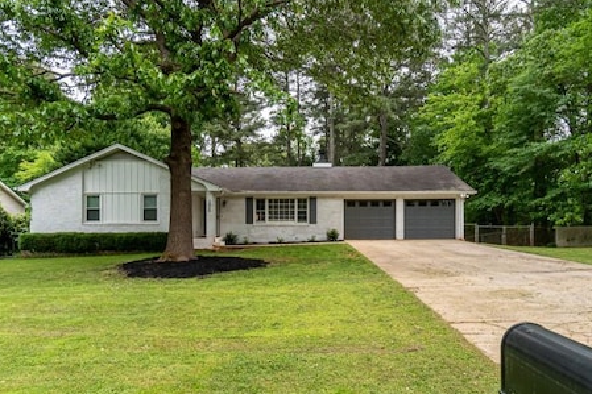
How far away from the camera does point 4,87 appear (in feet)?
31.0

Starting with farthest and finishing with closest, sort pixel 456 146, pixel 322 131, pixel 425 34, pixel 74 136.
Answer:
pixel 322 131, pixel 456 146, pixel 425 34, pixel 74 136

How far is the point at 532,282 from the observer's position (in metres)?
7.75

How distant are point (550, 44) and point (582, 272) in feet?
41.8

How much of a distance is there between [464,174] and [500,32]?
10020 mm

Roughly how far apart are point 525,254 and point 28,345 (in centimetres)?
1302

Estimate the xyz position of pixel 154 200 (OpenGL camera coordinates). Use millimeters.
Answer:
(-5319, -180, -16320)

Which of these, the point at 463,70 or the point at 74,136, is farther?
the point at 463,70

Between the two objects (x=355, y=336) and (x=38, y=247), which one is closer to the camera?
(x=355, y=336)

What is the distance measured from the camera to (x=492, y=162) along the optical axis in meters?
20.6

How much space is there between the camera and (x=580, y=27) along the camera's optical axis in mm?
16806

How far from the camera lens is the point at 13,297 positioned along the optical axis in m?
7.46

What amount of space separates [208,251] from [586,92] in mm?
16854

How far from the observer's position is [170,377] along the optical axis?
358 centimetres

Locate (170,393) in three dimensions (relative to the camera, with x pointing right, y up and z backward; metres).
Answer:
(-0.98, -1.54, -3.26)

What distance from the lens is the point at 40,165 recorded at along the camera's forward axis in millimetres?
24666

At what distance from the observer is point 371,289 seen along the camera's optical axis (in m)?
7.43

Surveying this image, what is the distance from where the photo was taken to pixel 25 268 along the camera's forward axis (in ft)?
38.3

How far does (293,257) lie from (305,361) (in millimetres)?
9075

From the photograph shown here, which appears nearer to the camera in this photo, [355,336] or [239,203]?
[355,336]

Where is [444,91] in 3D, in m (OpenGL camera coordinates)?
(8.64, 6.05, -24.91)

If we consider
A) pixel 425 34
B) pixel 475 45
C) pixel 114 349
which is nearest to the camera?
pixel 114 349

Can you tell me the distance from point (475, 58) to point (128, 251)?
2046 centimetres
